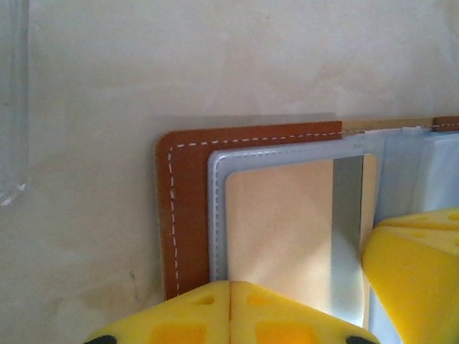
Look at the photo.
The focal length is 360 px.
| the card holder @ (183, 211) offset from gripper (L/R) (centimetres; positive means right) | -1.1 |
| the tan credit card @ (279, 230) camera range (centimetres) | 10.1 |
| TCP lateral offset to the tan credit card @ (279, 230) (centimetres; positive means right) | 1.4 |
| the card holder @ (183, 211) above/below tool axis (wrist cam) (centimetres; use signs: + is up) | 2.4 |
| gripper-frame up/down to the tan credit card @ (279, 230) (centimetres; positive means up) | 1.2 |
